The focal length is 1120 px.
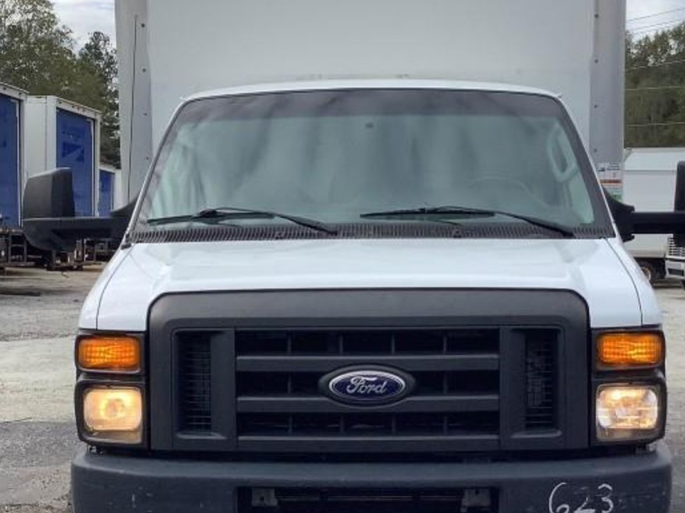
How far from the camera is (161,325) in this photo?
3523 millimetres

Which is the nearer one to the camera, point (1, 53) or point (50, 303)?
point (50, 303)

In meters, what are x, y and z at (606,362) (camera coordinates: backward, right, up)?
(-3.49, 0.82, -0.33)

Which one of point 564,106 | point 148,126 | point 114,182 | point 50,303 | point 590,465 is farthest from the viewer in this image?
point 114,182

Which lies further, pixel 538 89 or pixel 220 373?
pixel 538 89

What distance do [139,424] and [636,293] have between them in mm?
1643

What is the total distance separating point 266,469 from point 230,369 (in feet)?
1.08

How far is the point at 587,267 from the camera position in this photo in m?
3.79

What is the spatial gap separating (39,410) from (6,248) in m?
13.5

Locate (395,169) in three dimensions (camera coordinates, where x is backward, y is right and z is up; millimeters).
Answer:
(-4667, 217, 358)

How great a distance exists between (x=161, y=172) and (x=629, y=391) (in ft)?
7.60

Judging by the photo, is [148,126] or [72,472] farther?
[148,126]

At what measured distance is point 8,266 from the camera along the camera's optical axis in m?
22.7

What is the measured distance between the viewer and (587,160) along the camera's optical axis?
4789mm

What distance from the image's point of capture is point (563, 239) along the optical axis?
424cm

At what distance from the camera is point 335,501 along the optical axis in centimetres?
347

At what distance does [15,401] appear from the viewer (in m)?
8.97

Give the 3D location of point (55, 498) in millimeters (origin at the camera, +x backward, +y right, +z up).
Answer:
(-6000, -1548, -1305)

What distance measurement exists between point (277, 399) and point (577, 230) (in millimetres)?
1521

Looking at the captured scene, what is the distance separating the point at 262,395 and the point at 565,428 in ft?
3.09

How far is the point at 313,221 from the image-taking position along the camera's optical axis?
437 cm

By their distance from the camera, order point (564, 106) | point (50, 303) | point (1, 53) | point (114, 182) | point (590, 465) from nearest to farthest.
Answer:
point (590, 465) → point (564, 106) → point (50, 303) → point (114, 182) → point (1, 53)

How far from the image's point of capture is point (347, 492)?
3.45 metres
